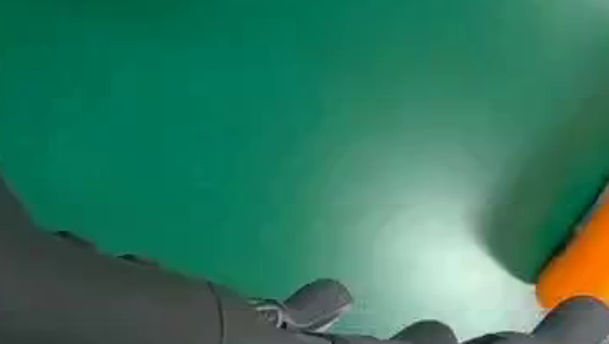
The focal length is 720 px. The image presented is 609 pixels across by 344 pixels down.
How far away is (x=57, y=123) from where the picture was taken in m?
0.26

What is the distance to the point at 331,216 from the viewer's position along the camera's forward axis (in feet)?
1.20

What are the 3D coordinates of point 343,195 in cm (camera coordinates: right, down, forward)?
(2.1, 1.2, 36.1)

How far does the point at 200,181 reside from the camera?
1.009 feet

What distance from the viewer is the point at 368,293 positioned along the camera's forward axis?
1.397 feet

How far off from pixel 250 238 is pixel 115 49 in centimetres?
12.2

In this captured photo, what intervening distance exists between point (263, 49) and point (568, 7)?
18.0 centimetres

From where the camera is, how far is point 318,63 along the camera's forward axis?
301 mm

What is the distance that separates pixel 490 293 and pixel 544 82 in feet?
0.60

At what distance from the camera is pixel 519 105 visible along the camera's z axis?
394 millimetres

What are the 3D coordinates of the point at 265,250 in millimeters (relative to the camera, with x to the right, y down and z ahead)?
(-17, 37, 354)

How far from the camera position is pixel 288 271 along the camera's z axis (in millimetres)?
374

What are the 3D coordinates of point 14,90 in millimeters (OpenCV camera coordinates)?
(-89, -26, 245)

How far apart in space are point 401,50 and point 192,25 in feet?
0.33

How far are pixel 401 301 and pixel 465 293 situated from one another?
0.199 feet

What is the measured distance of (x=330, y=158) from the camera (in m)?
0.34

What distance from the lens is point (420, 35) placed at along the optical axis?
12.65 inches
